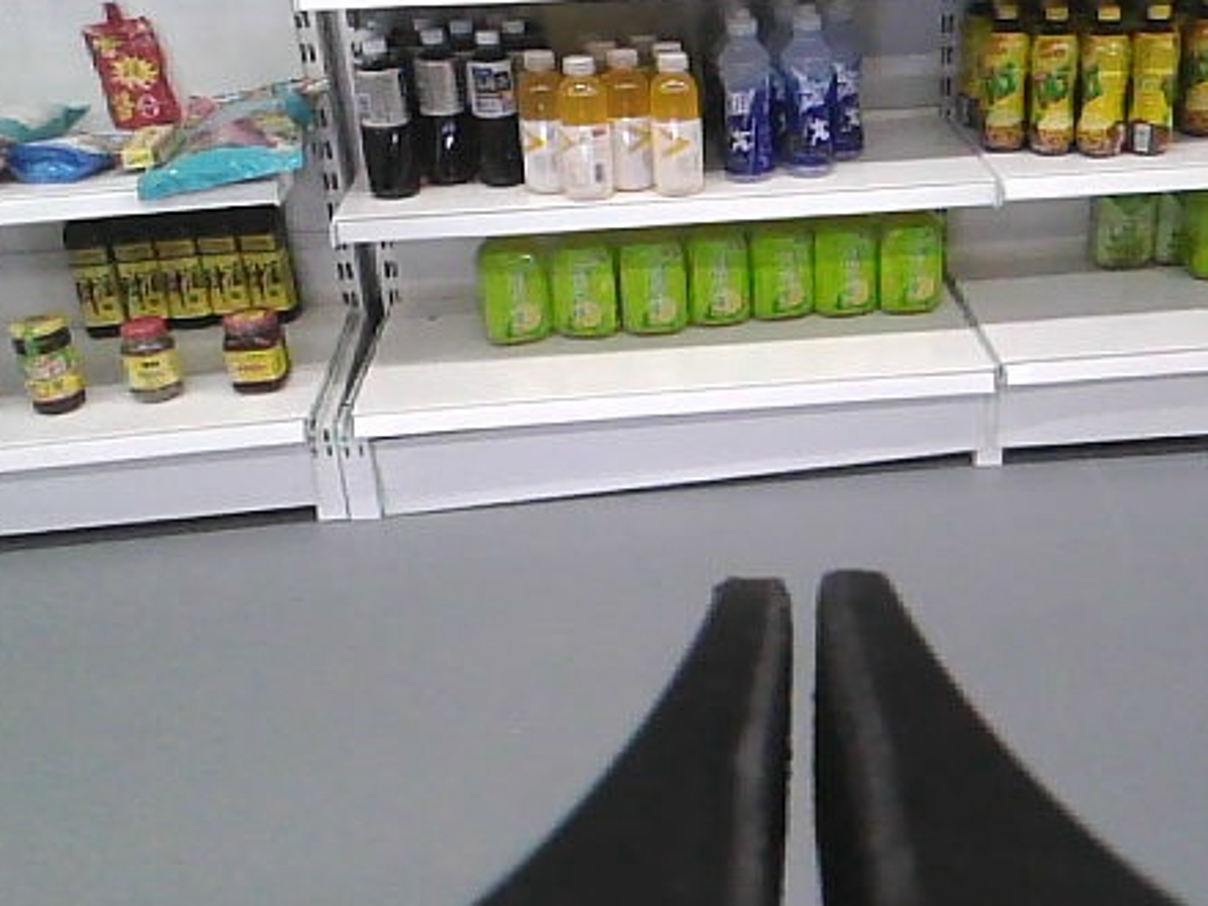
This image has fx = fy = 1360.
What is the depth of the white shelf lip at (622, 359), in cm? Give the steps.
True size: about 88.1 cm
Endpoints: (366, 374), (980, 340)
Size in pixels = sqrt((980 - 366)^2 + (374 - 340)^2) = 615 px
Depth = focal length * true size / size in pixels = 1360 * 88.1 / 615 = 194.8 cm
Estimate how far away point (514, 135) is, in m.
1.844
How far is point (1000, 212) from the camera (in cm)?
216.8
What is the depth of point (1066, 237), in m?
2.206
